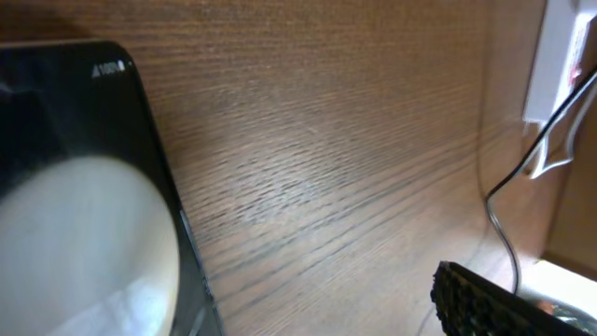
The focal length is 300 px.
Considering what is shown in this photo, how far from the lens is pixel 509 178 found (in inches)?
13.20

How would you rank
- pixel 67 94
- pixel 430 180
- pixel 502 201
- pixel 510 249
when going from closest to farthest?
1. pixel 67 94
2. pixel 430 180
3. pixel 502 201
4. pixel 510 249

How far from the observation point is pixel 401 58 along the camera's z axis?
160 mm

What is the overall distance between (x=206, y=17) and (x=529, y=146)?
419 millimetres

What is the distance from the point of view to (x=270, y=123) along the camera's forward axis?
0.12m

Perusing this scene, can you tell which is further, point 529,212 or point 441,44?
point 529,212

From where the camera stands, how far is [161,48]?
0.09 meters

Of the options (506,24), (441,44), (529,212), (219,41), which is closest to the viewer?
(219,41)

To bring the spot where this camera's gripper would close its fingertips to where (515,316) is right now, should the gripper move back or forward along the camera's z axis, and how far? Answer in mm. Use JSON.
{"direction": "back", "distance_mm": 31}

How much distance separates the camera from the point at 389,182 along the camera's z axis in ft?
0.60

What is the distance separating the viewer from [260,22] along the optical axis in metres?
0.10

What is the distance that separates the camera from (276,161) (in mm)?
123

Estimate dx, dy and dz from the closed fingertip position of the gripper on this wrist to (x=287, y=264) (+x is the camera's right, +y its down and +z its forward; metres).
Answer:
(-0.004, 0.011, 0.047)

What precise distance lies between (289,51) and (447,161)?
16.5 cm

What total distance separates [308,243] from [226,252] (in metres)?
0.04

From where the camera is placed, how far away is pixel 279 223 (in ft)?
0.43

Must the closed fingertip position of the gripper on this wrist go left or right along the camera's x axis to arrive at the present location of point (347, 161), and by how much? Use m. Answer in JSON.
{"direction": "right", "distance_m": 0.025}

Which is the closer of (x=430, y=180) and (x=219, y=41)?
(x=219, y=41)

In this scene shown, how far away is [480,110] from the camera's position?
0.805 feet

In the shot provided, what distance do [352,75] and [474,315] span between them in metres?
0.10

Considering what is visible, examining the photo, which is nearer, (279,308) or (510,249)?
(279,308)

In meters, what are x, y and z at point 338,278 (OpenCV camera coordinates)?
(0.022, 0.062, 0.172)

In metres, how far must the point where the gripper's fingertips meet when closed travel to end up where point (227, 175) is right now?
0.04

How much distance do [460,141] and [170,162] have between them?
0.22m

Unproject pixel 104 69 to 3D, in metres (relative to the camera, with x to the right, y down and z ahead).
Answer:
(-0.044, -0.023, 0.069)

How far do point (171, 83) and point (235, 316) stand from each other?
0.319ft

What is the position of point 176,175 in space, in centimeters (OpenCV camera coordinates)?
(-4.0, 0.2, 9.8)
